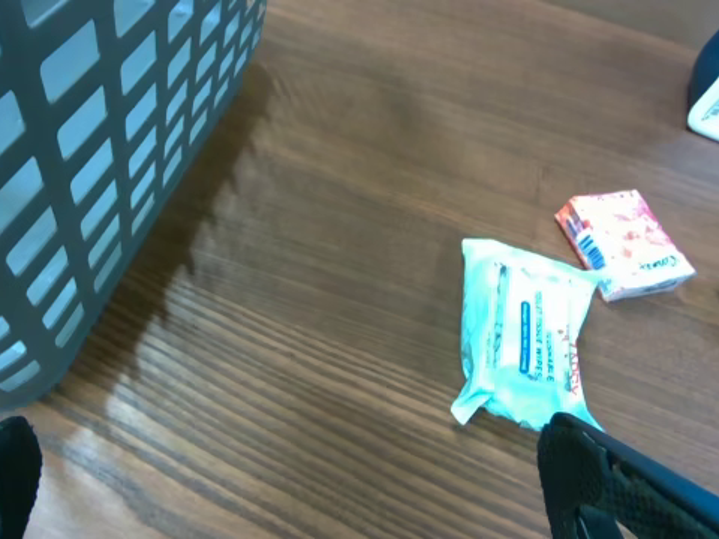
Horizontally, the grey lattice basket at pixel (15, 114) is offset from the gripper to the left.
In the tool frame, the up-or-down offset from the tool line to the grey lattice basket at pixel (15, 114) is 0.053 m up.
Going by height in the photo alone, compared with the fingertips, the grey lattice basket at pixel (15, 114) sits higher.
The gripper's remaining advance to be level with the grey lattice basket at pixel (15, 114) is 0.060 m.
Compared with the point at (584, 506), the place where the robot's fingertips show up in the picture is higher.
